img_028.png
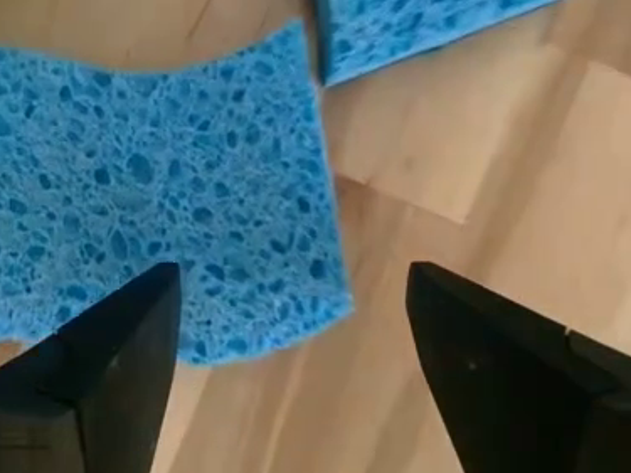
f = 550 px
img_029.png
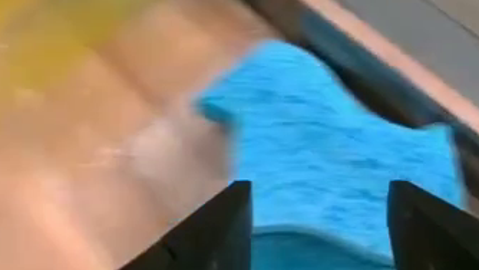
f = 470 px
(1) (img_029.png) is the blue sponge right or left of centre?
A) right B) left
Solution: A) right
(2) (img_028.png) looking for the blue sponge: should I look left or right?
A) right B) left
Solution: B) left
